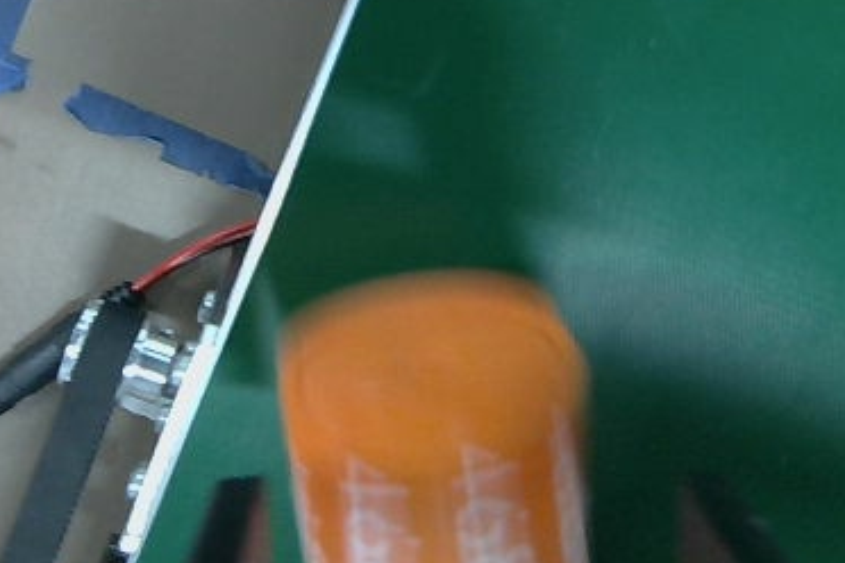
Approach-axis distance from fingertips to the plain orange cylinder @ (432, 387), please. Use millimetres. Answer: roughly 13 millimetres
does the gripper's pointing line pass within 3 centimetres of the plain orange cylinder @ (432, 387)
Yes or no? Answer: yes
